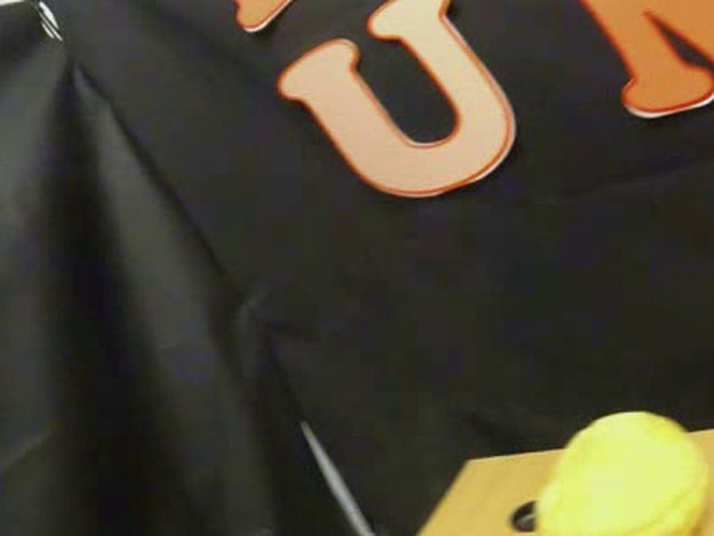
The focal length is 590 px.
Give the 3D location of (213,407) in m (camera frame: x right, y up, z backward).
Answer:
(-0.234, -0.258, -0.927)

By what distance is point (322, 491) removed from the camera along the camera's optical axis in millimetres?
987

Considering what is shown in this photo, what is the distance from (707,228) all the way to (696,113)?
0.515ft

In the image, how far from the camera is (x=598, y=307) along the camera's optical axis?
74.5 cm

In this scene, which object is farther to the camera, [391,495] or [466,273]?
[391,495]

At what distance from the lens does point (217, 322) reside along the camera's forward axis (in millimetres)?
989

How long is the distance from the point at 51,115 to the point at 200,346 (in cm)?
60.9

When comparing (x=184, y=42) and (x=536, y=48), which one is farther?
(x=184, y=42)

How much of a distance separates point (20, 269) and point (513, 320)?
2.462 ft

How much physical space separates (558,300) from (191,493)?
0.663 meters

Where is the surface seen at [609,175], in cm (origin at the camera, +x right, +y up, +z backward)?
(30.8, 15.0, -68.8)

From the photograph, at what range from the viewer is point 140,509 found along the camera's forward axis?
797 mm

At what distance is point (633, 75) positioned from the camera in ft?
2.050

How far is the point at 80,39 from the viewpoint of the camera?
1.125 m

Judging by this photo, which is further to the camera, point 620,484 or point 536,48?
point 536,48

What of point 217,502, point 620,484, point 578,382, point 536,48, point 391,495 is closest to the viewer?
point 620,484

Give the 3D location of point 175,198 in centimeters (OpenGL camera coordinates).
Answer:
(-32.8, 16.1, -108.4)

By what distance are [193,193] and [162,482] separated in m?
0.602

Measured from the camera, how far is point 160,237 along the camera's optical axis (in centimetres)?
100.9

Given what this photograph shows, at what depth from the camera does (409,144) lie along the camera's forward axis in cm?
83.4

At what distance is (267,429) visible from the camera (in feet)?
3.163

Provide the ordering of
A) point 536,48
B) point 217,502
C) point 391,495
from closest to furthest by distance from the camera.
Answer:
point 536,48 → point 217,502 → point 391,495

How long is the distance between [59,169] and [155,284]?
31.4cm
